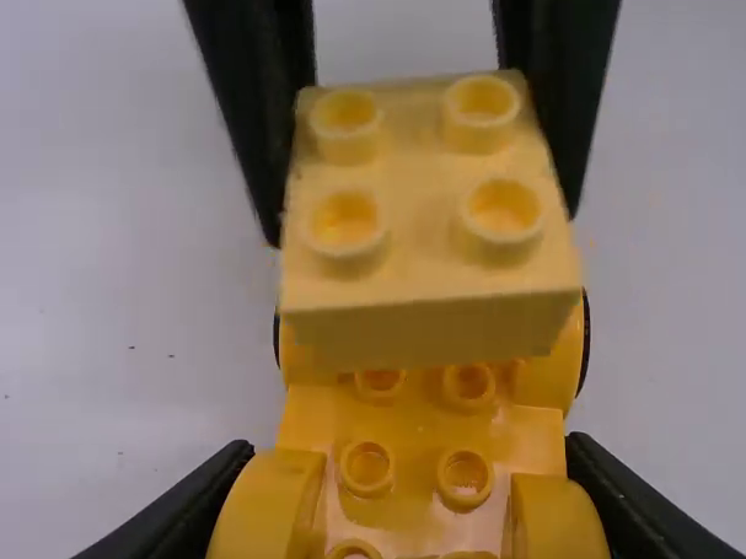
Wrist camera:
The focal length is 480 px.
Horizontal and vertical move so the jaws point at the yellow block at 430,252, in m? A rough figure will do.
0.00m right and 0.05m up, roughly.

